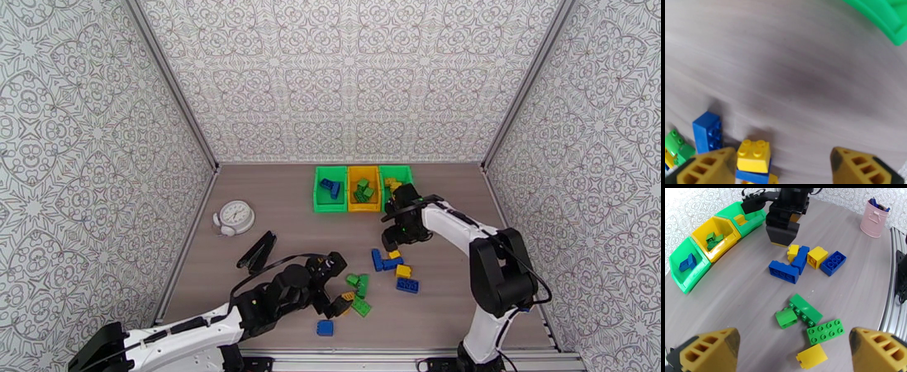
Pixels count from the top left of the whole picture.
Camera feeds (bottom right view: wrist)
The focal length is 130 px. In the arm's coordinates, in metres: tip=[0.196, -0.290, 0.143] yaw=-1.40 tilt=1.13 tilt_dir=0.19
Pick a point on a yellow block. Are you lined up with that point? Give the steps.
Yellow block: at (817, 257)
Spot straight below the gripper: (795, 348)
Gap right in the image ~ 0.052 m
Gap up in the image ~ 0.185 m
Image right, in the arm's axes = (cos(yaw), sin(yaw)) = (cos(-1.40), sin(-1.40)) = (0.170, -0.985)
Image up, in the arm's axes = (-sin(yaw), cos(yaw)) = (0.985, 0.170)
Move = gap right * image right + gap up * image up = 0.052 * (0.170, -0.985) + 0.185 * (0.985, 0.170) = (0.191, -0.020) m
Target = tip + move = (0.196, -0.290) + (0.191, -0.020) = (0.387, -0.310) m
Length of the move = sqrt(0.191**2 + (-0.020)**2) = 0.192 m
Lined up (within 0.02 m)? 0.192 >= 0.02, so no
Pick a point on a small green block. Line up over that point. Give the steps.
Small green block: at (786, 318)
Spot straight below the gripper: (795, 348)
Gap right in the image ~ -0.015 m
Gap up in the image ~ 0.051 m
Image right, in the arm's axes = (cos(yaw), sin(yaw)) = (cos(-1.40), sin(-1.40)) = (0.170, -0.985)
Image up, in the arm's axes = (-sin(yaw), cos(yaw)) = (0.985, 0.170)
Move = gap right * image right + gap up * image up = -0.015 * (0.170, -0.985) + 0.051 * (0.985, 0.170) = (0.048, 0.023) m
Target = tip + move = (0.196, -0.290) + (0.048, 0.023) = (0.244, -0.267) m
Length of the move = sqrt(0.048**2 + 0.023**2) = 0.053 m
Lined up already (within 0.02 m)? 0.053 >= 0.02, so no
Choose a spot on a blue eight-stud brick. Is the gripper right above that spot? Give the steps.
Blue eight-stud brick: at (833, 263)
Spot straight below the gripper: (795, 348)
Gap right in the image ~ 0.091 m
Gap up in the image ~ 0.176 m
Image right, in the arm's axes = (cos(yaw), sin(yaw)) = (cos(-1.40), sin(-1.40)) = (0.170, -0.985)
Image up, in the arm's axes = (-sin(yaw), cos(yaw)) = (0.985, 0.170)
Move = gap right * image right + gap up * image up = 0.091 * (0.170, -0.985) + 0.176 * (0.985, 0.170) = (0.189, -0.060) m
Target = tip + move = (0.196, -0.290) + (0.189, -0.060) = (0.385, -0.350) m
Length of the move = sqrt(0.189**2 + (-0.060)**2) = 0.198 m
Lined up (within 0.02 m)? 0.198 >= 0.02, so no
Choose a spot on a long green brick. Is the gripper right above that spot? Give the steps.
Long green brick: at (805, 309)
Spot straight below the gripper: (795, 348)
Gap right in the image ~ 0.018 m
Gap up in the image ~ 0.066 m
Image right, in the arm's axes = (cos(yaw), sin(yaw)) = (cos(-1.40), sin(-1.40)) = (0.170, -0.985)
Image up, in the arm's axes = (-sin(yaw), cos(yaw)) = (0.985, 0.170)
Move = gap right * image right + gap up * image up = 0.018 * (0.170, -0.985) + 0.066 * (0.985, 0.170) = (0.068, -0.007) m
Target = tip + move = (0.196, -0.290) + (0.068, -0.007) = (0.264, -0.297) m
Length of the move = sqrt(0.068**2 + (-0.007)**2) = 0.068 m
Lined up (within 0.02 m)? 0.068 >= 0.02, so no
